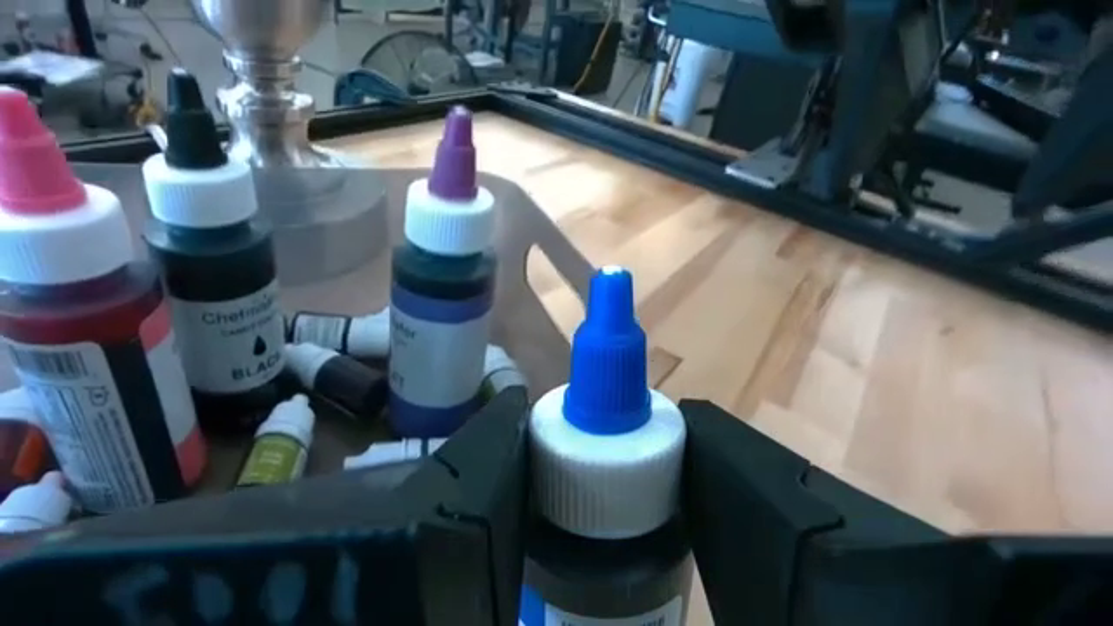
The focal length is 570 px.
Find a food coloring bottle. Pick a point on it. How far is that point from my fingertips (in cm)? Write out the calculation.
Where the fingertips would meet: pixel (613, 417), depth: about 11.0 cm
Food coloring bottle: pixel (442, 280), depth: about 17.5 cm
Ahead = object depth - fingertip depth = 17.5 - 11.0 = 6.5 cm
Right of the fingertips: about -4.7 cm
Down from the fingertips: about -3.1 cm
Straight-line distance = sqrt(ahead^2 + right^2 + down^2) = sqrt(6.5^2 + (-4.7)^2 + (-3.1)^2) = 8.6 cm
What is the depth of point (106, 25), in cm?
201.5
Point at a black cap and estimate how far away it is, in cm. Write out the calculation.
Position in the image: (195, 153)
Edge pixels: (196, 79), (196, 169)
Apparent size = 169 - 79 = 90 px
Actual size: about 2.7 cm
Distance = focal length * actual size / apparent size = 570 * 2.7 / 90 = 17.1 cm
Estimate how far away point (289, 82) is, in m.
0.292
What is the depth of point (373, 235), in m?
0.325
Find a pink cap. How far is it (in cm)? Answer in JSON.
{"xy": [40, 185], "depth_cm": 12.5}
